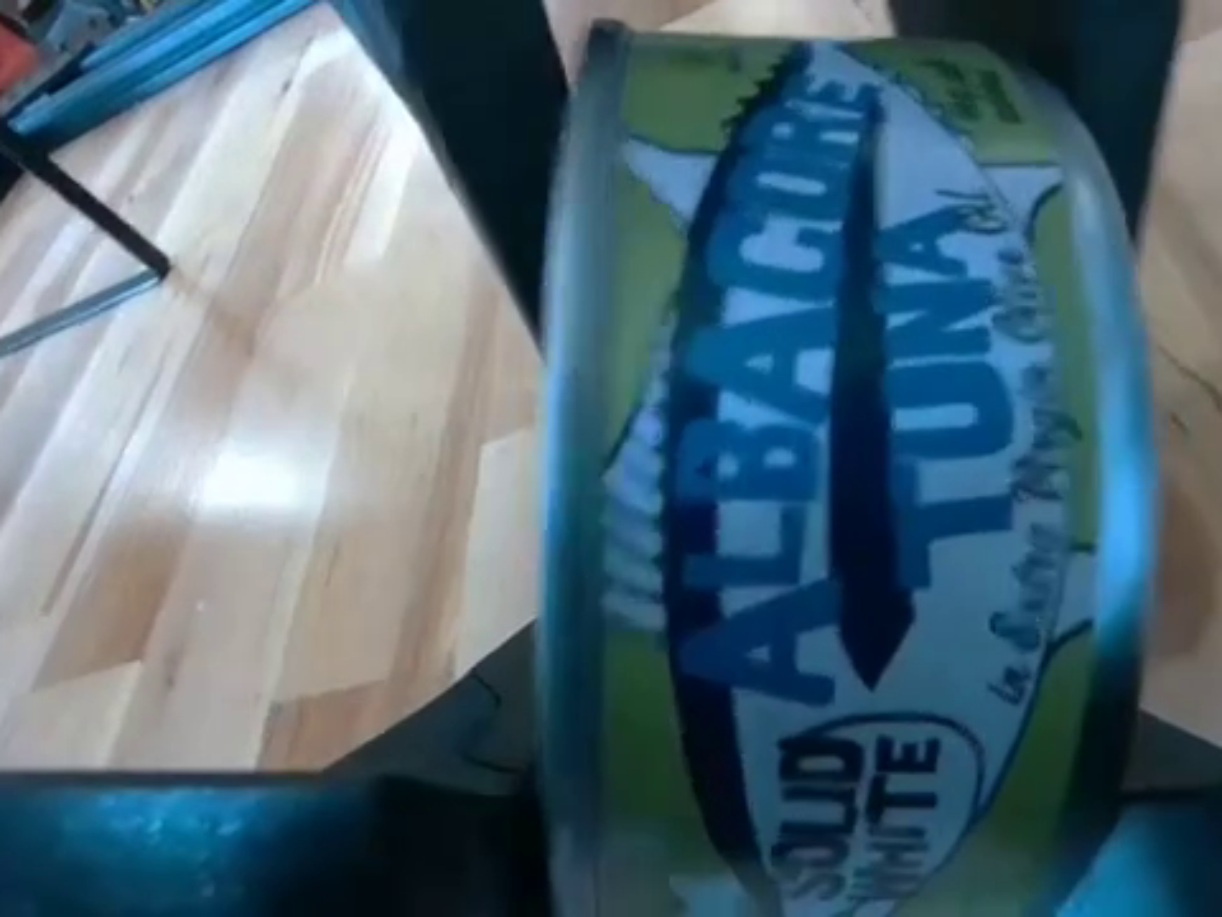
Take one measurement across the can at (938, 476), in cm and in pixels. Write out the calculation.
Physical size ≈ 4.2 cm
Edges: (547, 468), (1155, 481)
Size in the image = sqrt((1155 - 547)^2 + (481 - 468)^2) = 608 px
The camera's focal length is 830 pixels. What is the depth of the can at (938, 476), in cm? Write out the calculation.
Depth = focal length * physical size / size in the image = 830 * 4.2 / 608 = 5.7 cm
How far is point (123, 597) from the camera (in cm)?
20.3
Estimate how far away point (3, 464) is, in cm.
27.5
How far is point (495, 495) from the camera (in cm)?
16.7
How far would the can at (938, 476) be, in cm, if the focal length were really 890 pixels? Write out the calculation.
Depth = focal length * physical size / size in the image = 890 * 4.2 / 608 = 6.1 cm
